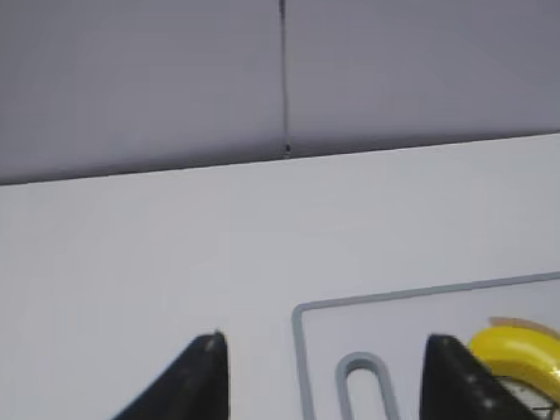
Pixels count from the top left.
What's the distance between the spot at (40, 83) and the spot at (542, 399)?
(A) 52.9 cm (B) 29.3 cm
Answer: A
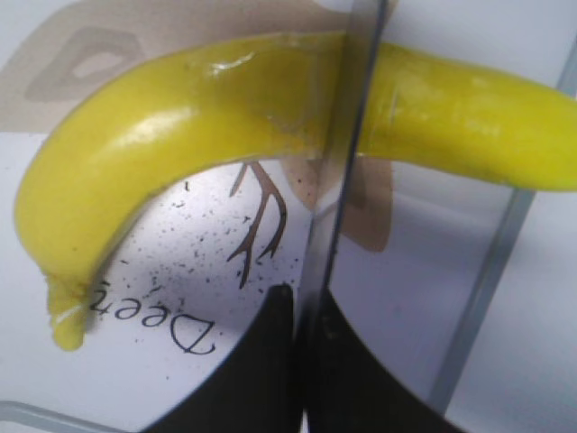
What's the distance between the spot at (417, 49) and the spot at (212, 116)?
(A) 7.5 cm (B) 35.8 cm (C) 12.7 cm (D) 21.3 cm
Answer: A
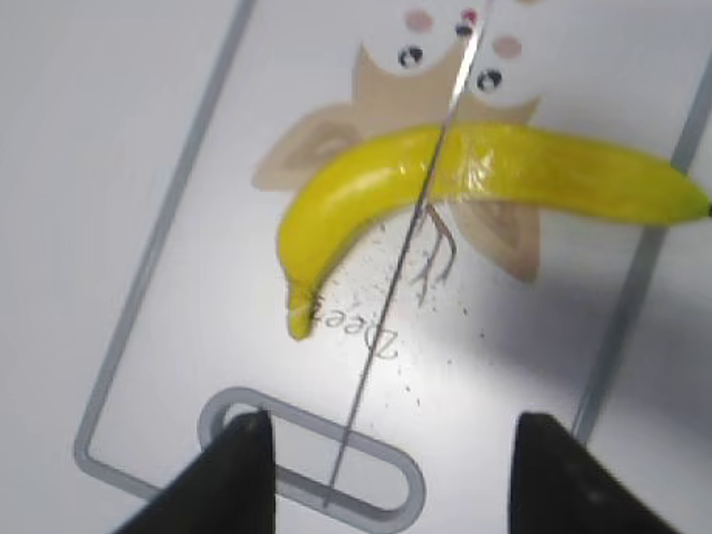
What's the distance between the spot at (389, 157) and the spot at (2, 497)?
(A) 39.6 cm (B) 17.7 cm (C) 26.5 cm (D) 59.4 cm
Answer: C
